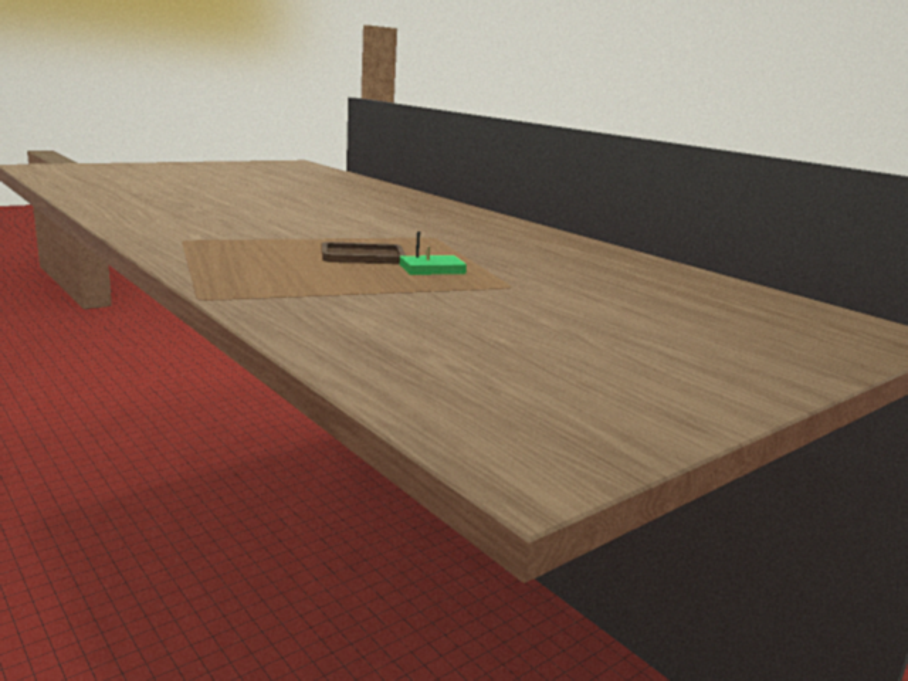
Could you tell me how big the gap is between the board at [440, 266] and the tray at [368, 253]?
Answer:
0.6 cm
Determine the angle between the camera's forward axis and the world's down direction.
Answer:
70°
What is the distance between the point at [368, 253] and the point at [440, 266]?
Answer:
11.5 cm
